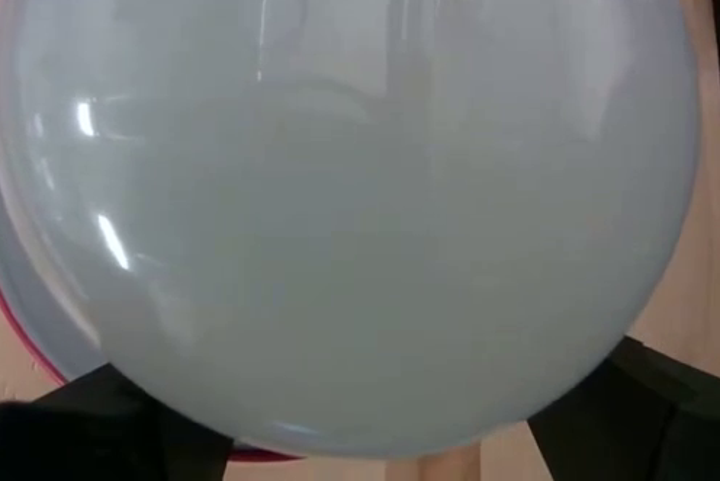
How far is the fingertip position from the white dome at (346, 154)? [cm]
=> Something like 6 cm.
